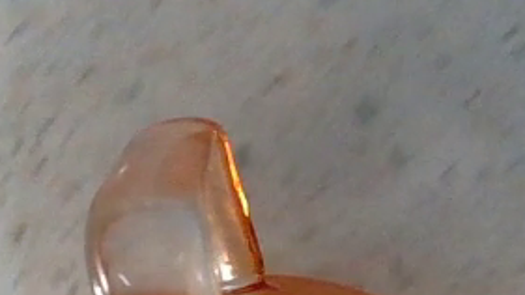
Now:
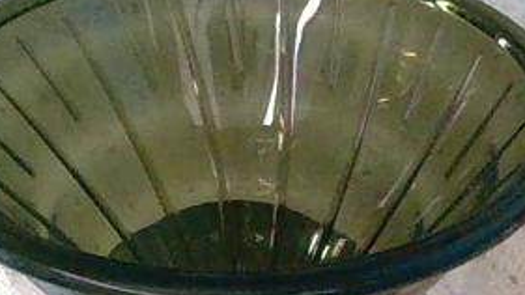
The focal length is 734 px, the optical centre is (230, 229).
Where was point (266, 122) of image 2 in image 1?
out of view
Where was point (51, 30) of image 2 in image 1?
out of view
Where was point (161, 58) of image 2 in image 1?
out of view
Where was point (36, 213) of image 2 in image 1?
out of view
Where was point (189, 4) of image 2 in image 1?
out of view
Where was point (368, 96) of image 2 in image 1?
out of view
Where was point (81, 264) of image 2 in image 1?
moved
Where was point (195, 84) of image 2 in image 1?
out of view
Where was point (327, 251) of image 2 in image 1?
out of view
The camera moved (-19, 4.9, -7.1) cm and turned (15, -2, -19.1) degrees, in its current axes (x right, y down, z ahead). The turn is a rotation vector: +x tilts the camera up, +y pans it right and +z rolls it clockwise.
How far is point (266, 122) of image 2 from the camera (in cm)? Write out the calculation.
Same point in image 1: out of view, so can't triangulate
Estimated depth ≈ 15.8 cm
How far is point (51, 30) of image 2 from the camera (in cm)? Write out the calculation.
Same point in image 1: out of view, so can't triangulate
Estimated depth ≈ 13.7 cm
